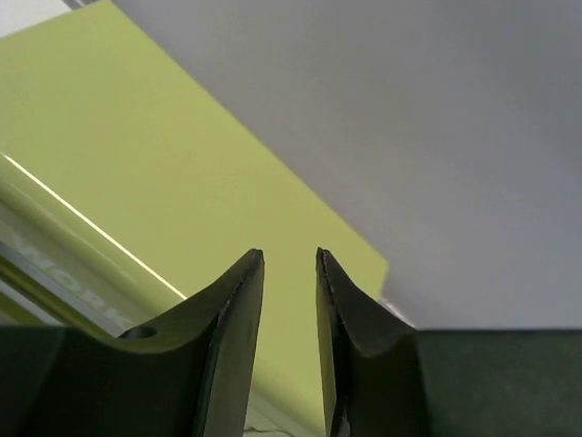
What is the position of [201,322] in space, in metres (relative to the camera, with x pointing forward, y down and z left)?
(0.084, 0.021, 0.018)

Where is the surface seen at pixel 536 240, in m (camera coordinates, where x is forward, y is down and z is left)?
(0.461, 0.026, -0.285)

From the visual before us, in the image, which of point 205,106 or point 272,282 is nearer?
point 272,282

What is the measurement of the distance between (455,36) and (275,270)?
280 mm

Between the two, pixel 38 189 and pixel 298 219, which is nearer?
pixel 38 189

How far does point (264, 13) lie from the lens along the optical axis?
0.432 meters

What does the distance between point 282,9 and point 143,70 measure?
220mm

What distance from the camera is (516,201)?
44.2 cm

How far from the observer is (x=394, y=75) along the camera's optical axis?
0.416 m

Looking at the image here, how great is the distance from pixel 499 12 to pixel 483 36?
0.023 meters

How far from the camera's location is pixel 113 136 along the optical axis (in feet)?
0.755

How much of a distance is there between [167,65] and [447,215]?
0.364 m

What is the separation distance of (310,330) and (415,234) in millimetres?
320

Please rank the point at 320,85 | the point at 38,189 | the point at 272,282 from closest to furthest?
1. the point at 38,189
2. the point at 272,282
3. the point at 320,85

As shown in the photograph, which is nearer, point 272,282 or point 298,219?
point 272,282

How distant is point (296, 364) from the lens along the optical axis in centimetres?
23.7

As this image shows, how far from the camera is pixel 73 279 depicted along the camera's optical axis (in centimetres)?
22.5

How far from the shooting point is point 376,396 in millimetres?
49

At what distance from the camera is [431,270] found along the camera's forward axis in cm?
55.8

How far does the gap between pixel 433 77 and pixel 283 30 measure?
6.51 inches

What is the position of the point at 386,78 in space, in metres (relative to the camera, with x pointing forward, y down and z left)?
(0.420, -0.145, -0.099)

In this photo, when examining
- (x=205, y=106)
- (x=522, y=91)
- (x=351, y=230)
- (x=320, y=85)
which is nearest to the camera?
(x=205, y=106)

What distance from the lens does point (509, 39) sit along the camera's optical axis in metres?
0.350
